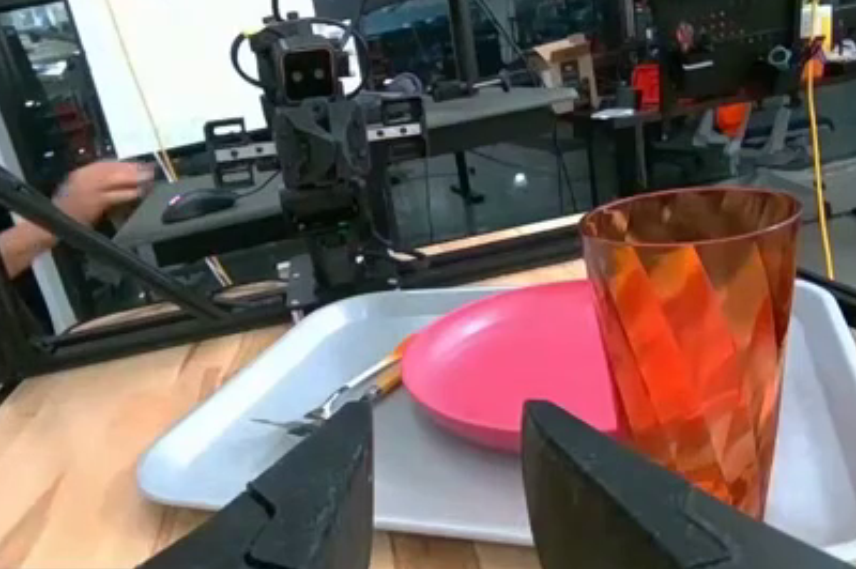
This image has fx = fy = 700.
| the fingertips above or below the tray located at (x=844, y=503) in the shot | Above |
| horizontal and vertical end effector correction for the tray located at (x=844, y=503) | Right: 9 inches; down: 6 inches |
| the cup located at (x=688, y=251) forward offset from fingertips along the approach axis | 7 inches |
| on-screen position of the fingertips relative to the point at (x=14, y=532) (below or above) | Above |
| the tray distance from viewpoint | 14 inches |
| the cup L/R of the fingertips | Right |
